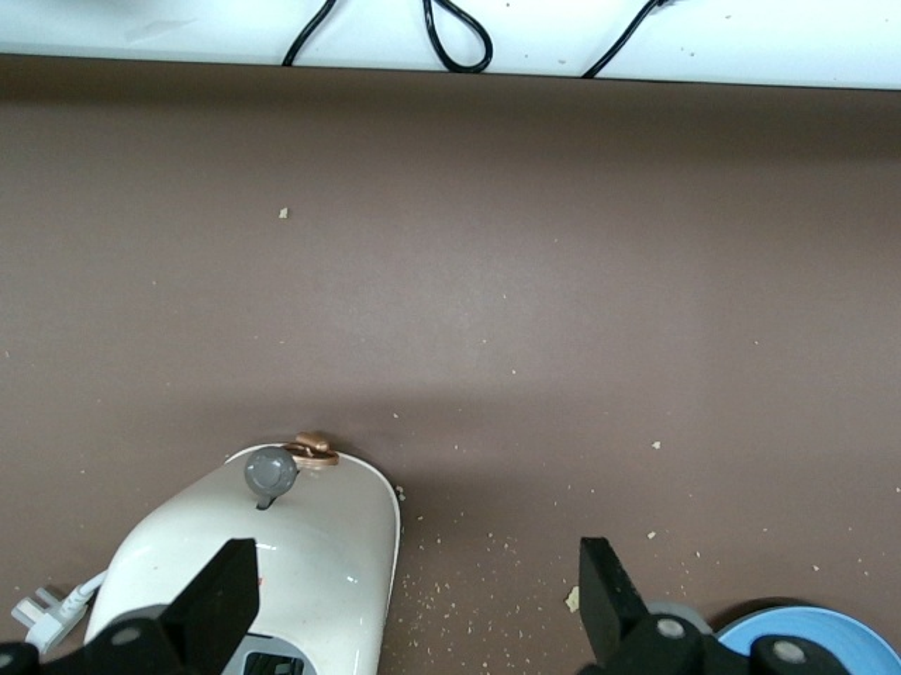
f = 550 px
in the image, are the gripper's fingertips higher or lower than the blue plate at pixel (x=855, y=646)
Higher.

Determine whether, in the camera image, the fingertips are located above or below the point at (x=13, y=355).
Below.

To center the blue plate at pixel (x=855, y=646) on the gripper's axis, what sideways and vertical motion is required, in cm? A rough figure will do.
Right by 32 centimeters; down by 19 centimeters.

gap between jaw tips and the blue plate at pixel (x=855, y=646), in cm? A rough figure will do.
44 centimeters.

